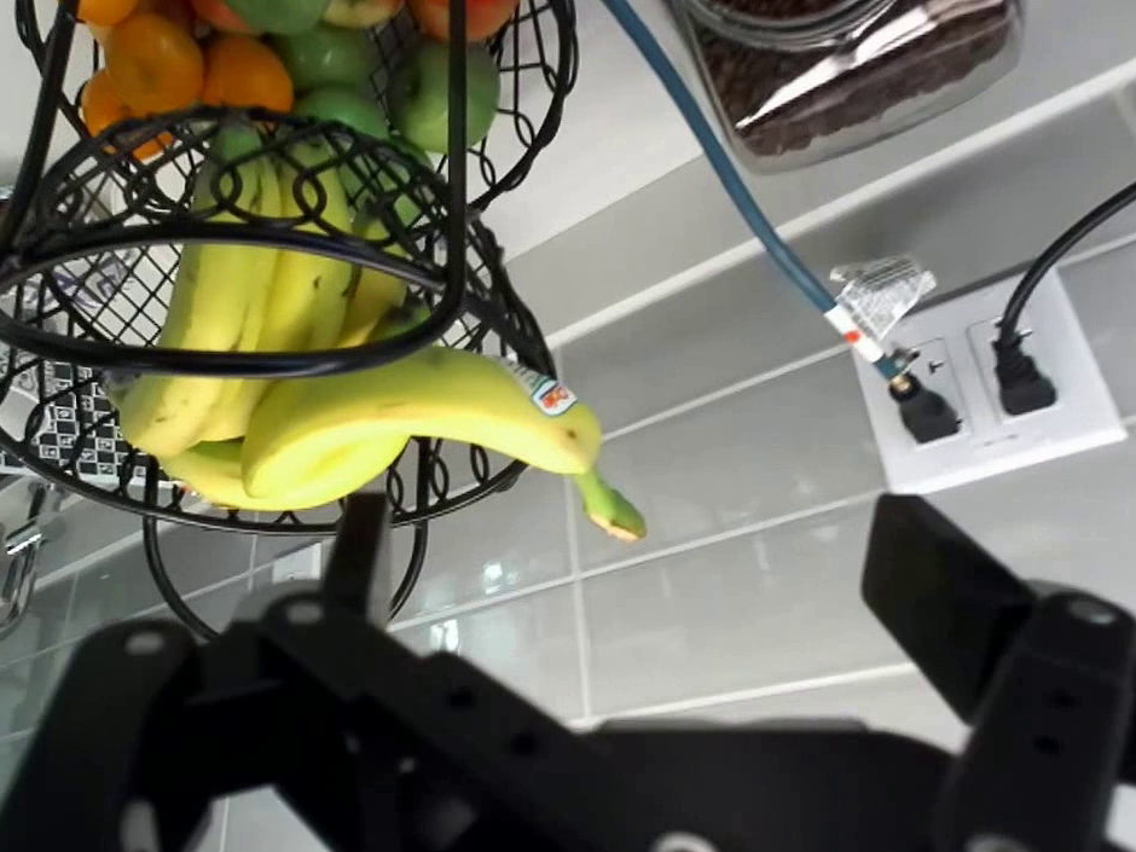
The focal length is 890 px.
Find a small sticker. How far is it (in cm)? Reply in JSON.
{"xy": [551, 394], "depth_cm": 34.2}
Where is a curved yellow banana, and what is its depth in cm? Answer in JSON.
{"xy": [207, 467], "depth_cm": 43.0}
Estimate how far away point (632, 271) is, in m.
0.704
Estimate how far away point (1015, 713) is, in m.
0.090
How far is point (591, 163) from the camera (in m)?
0.694
